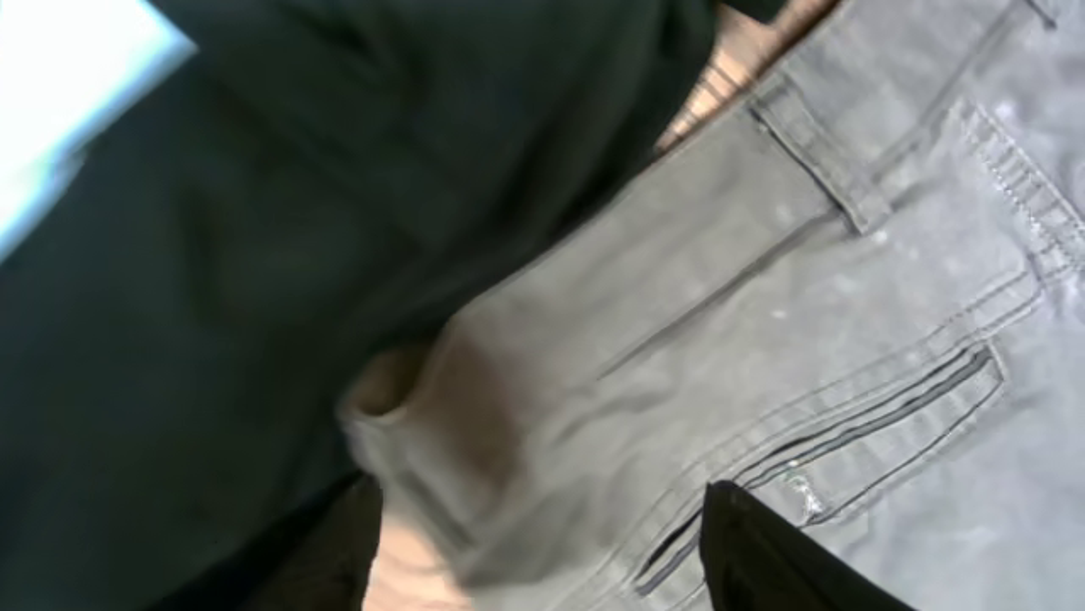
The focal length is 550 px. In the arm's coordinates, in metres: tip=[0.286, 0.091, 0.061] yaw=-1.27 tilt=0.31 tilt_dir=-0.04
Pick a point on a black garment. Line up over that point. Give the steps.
Black garment: pixel (255, 255)
Spot straight below the gripper: (516, 381)
Offset right in the picture ≈ -0.067 m
Offset up in the picture ≈ 0.038 m
Picture right, in the arm's axes = (cos(yaw), sin(yaw)) = (cos(-1.27), sin(-1.27)) = (0.296, -0.955)
Picture up, in the arm's axes = (-sin(yaw), cos(yaw)) = (0.955, 0.296)
Move = offset right · picture right + offset up · picture up = -0.067 · (0.296, -0.955) + 0.038 · (0.955, 0.296) = (0.016, 0.075) m
Target = tip + move = (0.286, 0.091) + (0.016, 0.075) = (0.302, 0.166) m
Distance to move = √(0.016² + 0.075²) = 0.077 m
Lined up before the move (within 0.02 m)? 0.077 ≥ 0.02, so no
